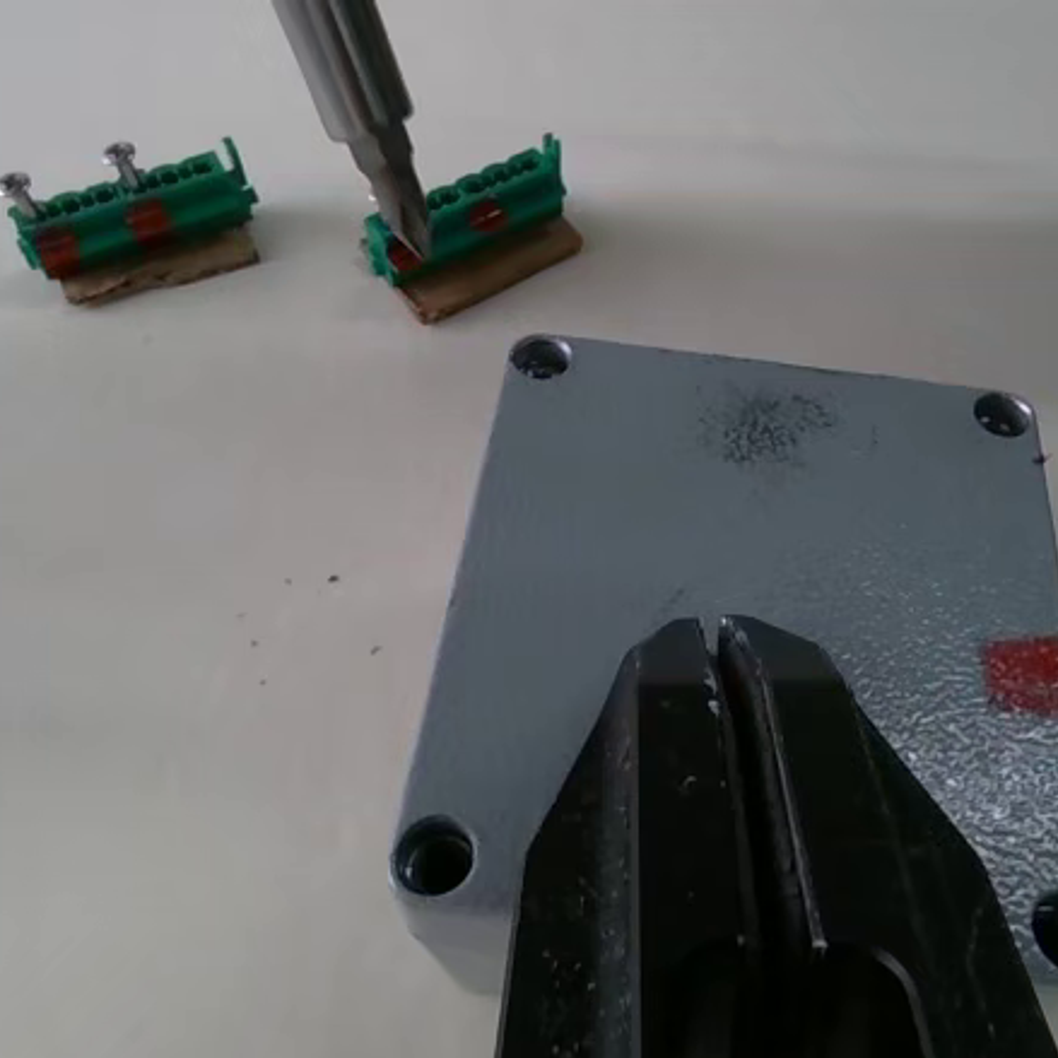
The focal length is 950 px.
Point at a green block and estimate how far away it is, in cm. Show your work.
Location: (514, 194)
Edges: (370, 259), (561, 171)
Span in pixels = sqrt((561 - 370)**2 + (259 - 171)**2) = 210 px
Physical span ~ 4.7 cm
Depth = focal length * physical span / span in pixels = 950 * 4.7 / 210 = 21.3 cm
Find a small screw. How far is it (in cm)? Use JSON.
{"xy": [10, 186], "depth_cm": 18.7}
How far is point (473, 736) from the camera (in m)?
0.099
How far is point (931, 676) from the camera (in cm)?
10.6
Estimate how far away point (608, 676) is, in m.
0.104
